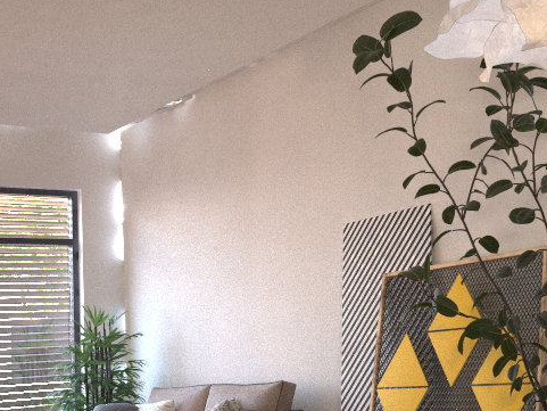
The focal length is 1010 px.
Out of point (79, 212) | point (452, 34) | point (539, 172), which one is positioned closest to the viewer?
point (452, 34)

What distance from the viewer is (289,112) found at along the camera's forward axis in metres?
8.11

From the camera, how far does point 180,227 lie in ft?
31.3

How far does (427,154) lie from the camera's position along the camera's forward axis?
671 centimetres

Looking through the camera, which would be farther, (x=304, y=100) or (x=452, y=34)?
(x=304, y=100)

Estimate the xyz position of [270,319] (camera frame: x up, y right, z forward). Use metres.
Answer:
(-0.92, -0.02, 8.21)

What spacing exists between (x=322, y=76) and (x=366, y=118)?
0.67m

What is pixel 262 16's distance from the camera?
7018 mm

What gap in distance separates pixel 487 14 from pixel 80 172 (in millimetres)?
8543

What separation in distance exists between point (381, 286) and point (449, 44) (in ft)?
15.5

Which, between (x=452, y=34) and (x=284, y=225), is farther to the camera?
(x=284, y=225)

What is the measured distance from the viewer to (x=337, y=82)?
24.9ft

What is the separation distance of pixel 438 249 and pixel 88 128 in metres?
4.57

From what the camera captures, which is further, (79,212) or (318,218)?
(79,212)

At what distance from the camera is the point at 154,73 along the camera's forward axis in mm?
8258

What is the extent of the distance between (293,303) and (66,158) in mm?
3514

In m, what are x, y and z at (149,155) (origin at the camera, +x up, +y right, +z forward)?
(0.50, -1.22, 10.14)

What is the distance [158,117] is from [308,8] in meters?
3.44

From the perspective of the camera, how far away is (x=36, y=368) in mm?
10040

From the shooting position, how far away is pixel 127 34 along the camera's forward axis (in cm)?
729

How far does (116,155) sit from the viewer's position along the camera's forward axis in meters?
10.7

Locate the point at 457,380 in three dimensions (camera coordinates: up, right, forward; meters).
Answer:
(-1.12, 1.18, 6.39)

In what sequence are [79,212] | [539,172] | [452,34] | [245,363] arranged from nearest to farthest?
1. [452,34]
2. [539,172]
3. [245,363]
4. [79,212]
